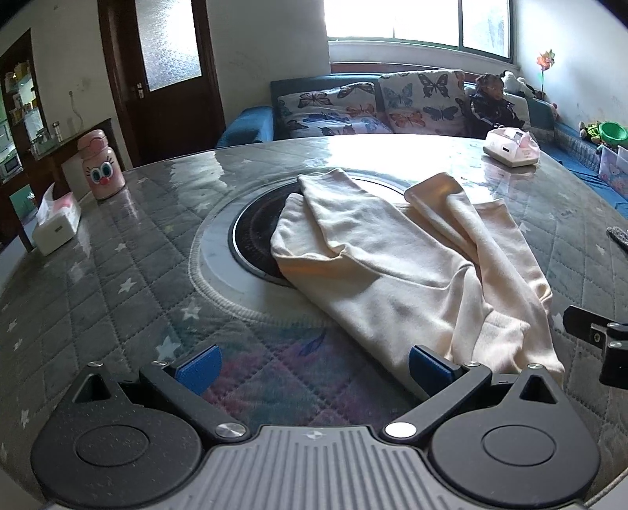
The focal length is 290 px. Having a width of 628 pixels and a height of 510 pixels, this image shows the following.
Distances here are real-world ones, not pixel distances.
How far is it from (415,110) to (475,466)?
2018 millimetres

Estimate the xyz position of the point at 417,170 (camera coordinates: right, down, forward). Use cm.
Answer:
(16.7, -17.6, 44.5)

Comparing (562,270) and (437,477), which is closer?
(437,477)

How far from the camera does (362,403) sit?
180mm

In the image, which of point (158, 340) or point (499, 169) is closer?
point (158, 340)

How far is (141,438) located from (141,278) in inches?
11.49

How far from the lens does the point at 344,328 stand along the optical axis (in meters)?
0.22

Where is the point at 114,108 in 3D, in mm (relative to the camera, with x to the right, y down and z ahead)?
(-1577, -1309, 1585)

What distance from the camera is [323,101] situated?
158.1cm

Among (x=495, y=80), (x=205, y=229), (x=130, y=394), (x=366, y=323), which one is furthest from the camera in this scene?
(x=495, y=80)

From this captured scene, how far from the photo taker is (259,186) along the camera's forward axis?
1.414 feet

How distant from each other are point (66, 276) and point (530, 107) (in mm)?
2779

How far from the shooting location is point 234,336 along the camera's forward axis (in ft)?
0.75

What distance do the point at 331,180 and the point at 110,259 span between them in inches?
13.36

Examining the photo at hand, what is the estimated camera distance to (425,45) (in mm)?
1947

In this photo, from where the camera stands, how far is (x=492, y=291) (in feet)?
0.68

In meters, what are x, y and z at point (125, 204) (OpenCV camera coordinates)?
(-0.358, -0.134, 0.452)

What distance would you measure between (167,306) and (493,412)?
27.4cm

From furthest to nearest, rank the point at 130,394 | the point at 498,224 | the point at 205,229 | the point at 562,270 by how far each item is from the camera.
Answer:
1. the point at 205,229
2. the point at 498,224
3. the point at 562,270
4. the point at 130,394

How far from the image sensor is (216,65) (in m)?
1.54

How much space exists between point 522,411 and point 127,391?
0.12 m

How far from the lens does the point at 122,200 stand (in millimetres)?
471

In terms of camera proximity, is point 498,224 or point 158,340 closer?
point 158,340
